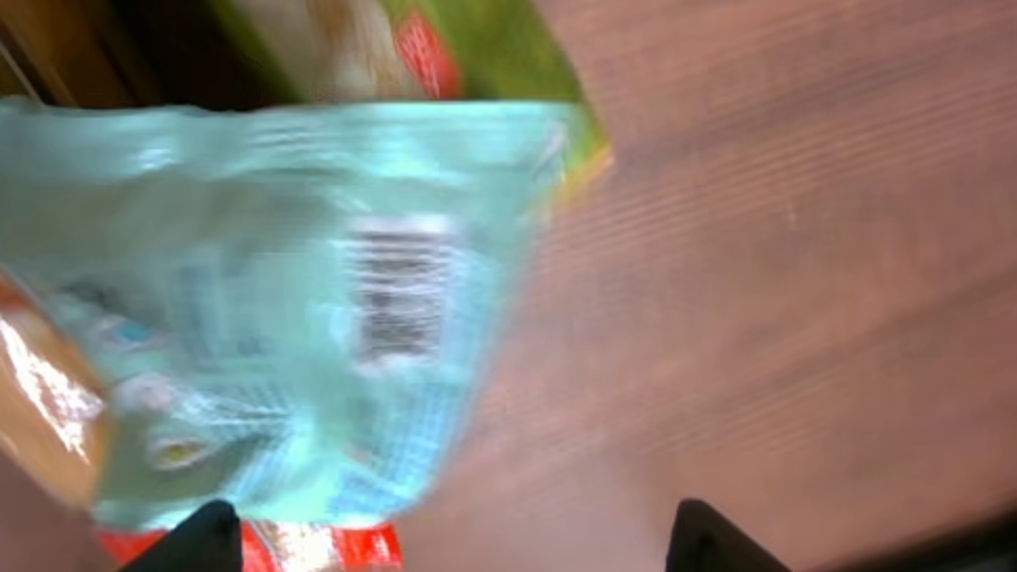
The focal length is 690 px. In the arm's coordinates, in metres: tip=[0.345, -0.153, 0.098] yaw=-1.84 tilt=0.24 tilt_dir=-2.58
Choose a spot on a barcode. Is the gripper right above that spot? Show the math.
Barcode: pixel (404, 249)
Spot straight below the gripper: (403, 381)
Gap right in the image ~ 0.001 m
Gap up in the image ~ 0.027 m
Image right, in the arm's axes = (cos(yaw), sin(yaw)) = (cos(-1.84), sin(-1.84)) = (-0.266, -0.964)
Image up, in the arm's axes = (-sin(yaw), cos(yaw)) = (0.964, -0.266)
Move = gap right * image right + gap up * image up = 0.001 * (-0.266, -0.964) + 0.027 * (0.964, -0.266) = (0.026, -0.008) m
Goal = tip + move = (0.345, -0.153) + (0.026, -0.008) = (0.371, -0.161) m
Distance to move = sqrt(0.026**2 + (-0.008)**2) = 0.027 m
Lined up (within 0.02 m)? 0.027 >= 0.02, so no
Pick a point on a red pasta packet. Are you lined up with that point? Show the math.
Red pasta packet: pixel (293, 554)
Spot straight below the gripper: (403, 381)
Gap right in the image ~ -0.031 m
Gap up in the image ~ -0.102 m
Image right, in the arm's axes = (cos(yaw), sin(yaw)) = (cos(-1.84), sin(-1.84)) = (-0.266, -0.964)
Image up, in the arm's axes = (-sin(yaw), cos(yaw)) = (0.964, -0.266)
Move = gap right * image right + gap up * image up = -0.031 * (-0.266, -0.964) + (-0.102) * (0.964, -0.266) = (-0.090, 0.057) m
Goal = tip + move = (0.345, -0.153) + (-0.090, 0.057) = (0.255, -0.096) m
Distance to move = sqrt((-0.090)**2 + 0.057**2) = 0.107 m
Lined up (within 0.02 m)? 0.107 >= 0.02, so no
